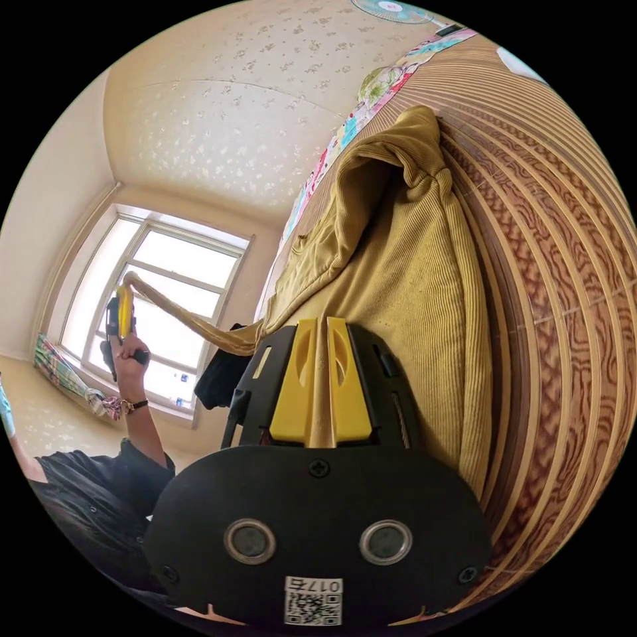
In the actual world, point 316,157 is how far from point 387,398?
1. 0.77 m
2. 1.51 m
Answer: 2.
Using depth, how far is point 239,303 from point 223,316?
1. 0.18 m
2. 0.30 m
Answer: 1.
i need the depth for point 254,292
1. 3.32 m
2. 1.56 m
Answer: 2.
Depth of point 223,316 from the viewer?
1. 1.46 m
2. 0.55 m
3. 0.90 m
Answer: 1.
How far off is point 170,200 from whoever took this picture?
1. 1.34 m
2. 0.49 m
3. 2.21 m
4. 0.82 m
Answer: 1.
Which is the closer of the two, point 239,303 or point 316,157?
1. point 316,157
2. point 239,303
Answer: 1.
0.031 m: is point 387,398 farther than that from the camera?
1. Yes
2. No
Answer: 1.
How far is point 284,479 from where the picture was taken?
1. 0.07 m
2. 0.03 m
3. 0.04 m
4. 0.02 m
Answer: 3.
